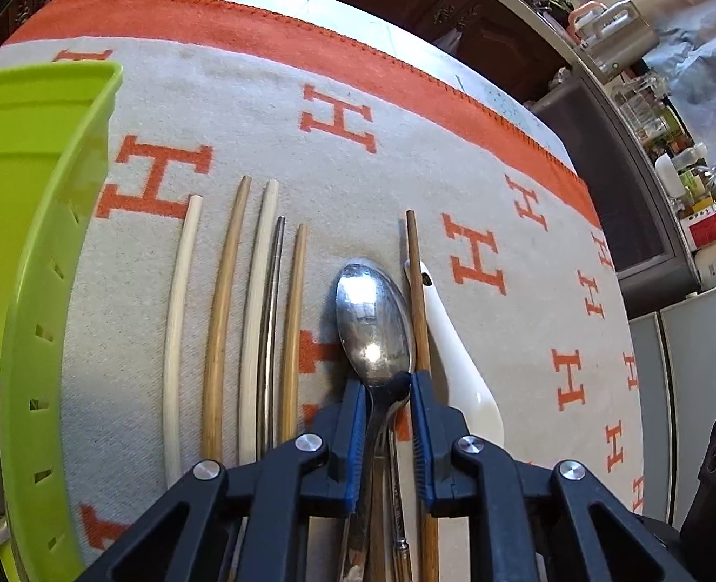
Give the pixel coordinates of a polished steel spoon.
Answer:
[373,309]

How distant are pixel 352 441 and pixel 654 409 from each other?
731 millimetres

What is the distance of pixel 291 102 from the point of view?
16.5cm

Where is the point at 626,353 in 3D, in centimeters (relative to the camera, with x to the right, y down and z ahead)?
(30.7, 7.1, 28.6)

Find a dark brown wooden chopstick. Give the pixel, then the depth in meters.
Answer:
[417,309], 0.150 meters

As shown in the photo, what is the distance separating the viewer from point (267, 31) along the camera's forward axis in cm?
17.9

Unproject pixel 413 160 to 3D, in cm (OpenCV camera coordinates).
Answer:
(3.4, -8.3, 19.6)

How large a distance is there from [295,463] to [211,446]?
4.1 centimetres

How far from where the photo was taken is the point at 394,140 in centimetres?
19.4

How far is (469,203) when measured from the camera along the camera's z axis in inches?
8.22

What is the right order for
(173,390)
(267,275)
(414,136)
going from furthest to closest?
1. (414,136)
2. (267,275)
3. (173,390)

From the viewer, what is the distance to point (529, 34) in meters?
0.588

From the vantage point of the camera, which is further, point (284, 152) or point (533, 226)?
point (533, 226)

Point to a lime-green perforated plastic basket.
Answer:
[34, 254]

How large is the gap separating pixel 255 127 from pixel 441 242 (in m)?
0.119

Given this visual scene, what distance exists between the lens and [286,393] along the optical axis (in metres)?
0.113

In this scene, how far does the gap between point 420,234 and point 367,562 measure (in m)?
0.159

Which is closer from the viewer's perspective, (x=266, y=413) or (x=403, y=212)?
(x=266, y=413)

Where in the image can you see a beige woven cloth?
[331,189]

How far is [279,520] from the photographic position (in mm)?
55

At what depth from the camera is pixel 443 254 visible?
0.179 meters
